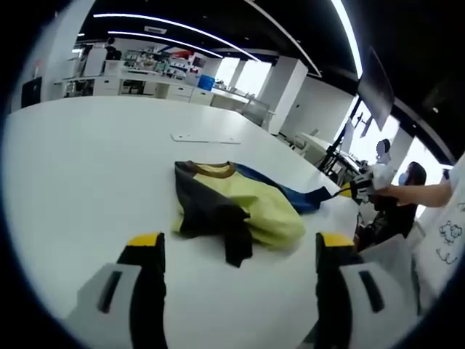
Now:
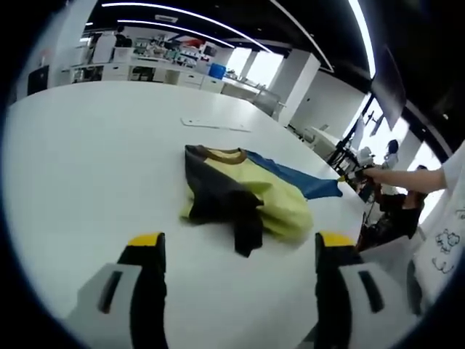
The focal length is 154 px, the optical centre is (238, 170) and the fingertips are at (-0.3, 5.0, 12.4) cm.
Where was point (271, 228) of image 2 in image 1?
[260, 239]
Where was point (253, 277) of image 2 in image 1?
[245, 285]
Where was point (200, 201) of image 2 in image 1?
[190, 216]
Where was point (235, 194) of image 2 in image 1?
[223, 208]
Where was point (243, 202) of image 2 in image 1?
[230, 216]
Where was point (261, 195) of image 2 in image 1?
[248, 208]
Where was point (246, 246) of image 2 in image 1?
[236, 257]
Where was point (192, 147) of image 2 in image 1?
[181, 163]
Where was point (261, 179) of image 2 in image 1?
[248, 192]
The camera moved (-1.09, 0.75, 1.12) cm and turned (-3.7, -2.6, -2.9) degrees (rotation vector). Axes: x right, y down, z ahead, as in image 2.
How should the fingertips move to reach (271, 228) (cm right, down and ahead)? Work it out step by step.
Same point in image 1: (260, 239)
Lens distortion: small
With the camera's turn undone = (260, 239) rotated by (3.7, 2.6, 2.9) degrees = (263, 229)
Shift in x = 263 - 271 = -8 px, too small to triangulate
Depth by eye ≈ 23.9 cm
Right of the camera ≈ 5.4 cm
Down from the camera ≈ 9.7 cm
Offset = (right, down, depth) - fingertips = (5.4, 9.7, 23.9) - (-0.3, 5.0, 12.4) = (5.7, 4.7, 11.5) cm
Is that point where the fingertips would close? no
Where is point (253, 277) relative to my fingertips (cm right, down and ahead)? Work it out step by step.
Same point in image 1: (245, 285)
Lens distortion: too large to triangulate
Depth by eye ≈ 17.7 cm
Right of the camera ≈ 2.0 cm
Down from the camera ≈ 15.0 cm
Offset = (right, down, depth) - fingertips = (2.0, 15.0, 17.7) - (-0.3, 5.0, 12.4) = (2.3, 10.0, 5.3) cm
Is that point where the fingertips would close? no
